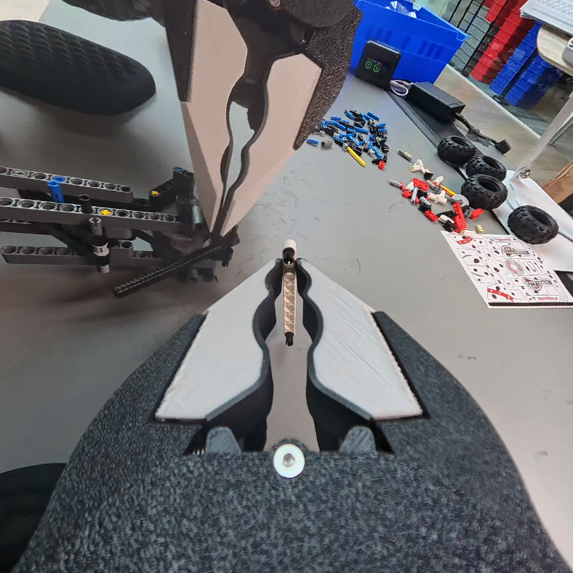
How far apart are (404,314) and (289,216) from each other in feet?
0.471

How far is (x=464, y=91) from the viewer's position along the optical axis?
11.522 feet

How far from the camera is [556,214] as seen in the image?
400mm

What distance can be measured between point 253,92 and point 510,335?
0.295m

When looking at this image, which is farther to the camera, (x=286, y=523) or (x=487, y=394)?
(x=487, y=394)

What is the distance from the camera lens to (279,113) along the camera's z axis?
0.141 m

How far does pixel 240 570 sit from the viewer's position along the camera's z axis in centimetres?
3.9

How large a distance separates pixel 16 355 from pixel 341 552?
193 millimetres

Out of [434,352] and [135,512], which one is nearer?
[135,512]

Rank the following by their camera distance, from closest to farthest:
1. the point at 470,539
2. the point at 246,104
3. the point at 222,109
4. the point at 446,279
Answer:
the point at 470,539
the point at 222,109
the point at 246,104
the point at 446,279

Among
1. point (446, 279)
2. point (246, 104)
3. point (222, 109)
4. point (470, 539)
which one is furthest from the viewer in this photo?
point (446, 279)

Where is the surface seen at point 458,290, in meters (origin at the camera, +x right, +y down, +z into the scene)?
(0.173, 0.004, 0.265)

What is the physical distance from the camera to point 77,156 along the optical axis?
0.249 metres

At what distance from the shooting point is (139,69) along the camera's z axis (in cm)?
33.3

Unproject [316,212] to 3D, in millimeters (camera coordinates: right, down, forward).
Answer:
(33, -79, 284)

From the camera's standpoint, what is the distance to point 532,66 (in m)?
3.475

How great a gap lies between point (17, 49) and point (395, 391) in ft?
1.531

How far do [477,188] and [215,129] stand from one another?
1.197 ft

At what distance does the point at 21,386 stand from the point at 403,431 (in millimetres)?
188

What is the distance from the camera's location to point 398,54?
517 mm

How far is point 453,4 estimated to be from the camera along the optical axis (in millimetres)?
4118

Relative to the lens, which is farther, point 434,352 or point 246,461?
point 434,352

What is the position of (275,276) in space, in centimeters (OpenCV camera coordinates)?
(-0.4, -0.4, 12.3)
